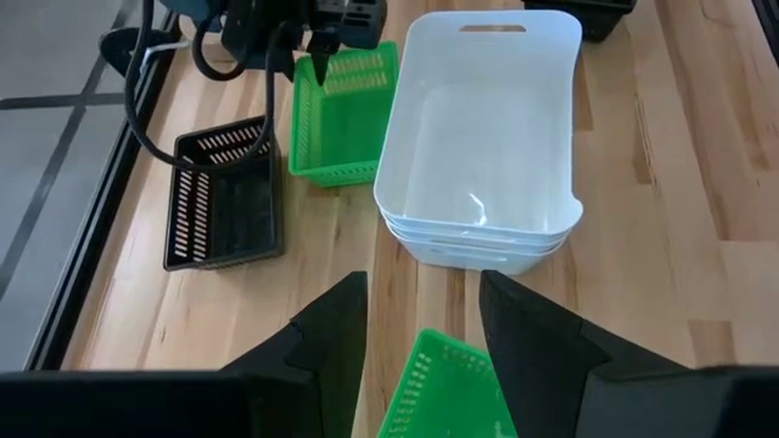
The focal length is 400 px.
For the green basket at pixel (447, 403), give the up-or-down offset from the gripper's boresight in the wrist image. Give it in cm.
=> 19.4 cm down
What is the current distance between the fingertips and the white basket at pixel (475, 175)? Give it in cm.
=> 29.9 cm
Is the black basket at pixel (225, 219) less than 60 cm from where the fingers end?
=> Yes
By how much should the gripper move forward to bring its tips level with the green basket at pixel (447, 403)? Give it in cm.
=> 15.6 cm
Please say whether the green basket at pixel (447, 403) lies to the right of the robot's hand.
=> Yes
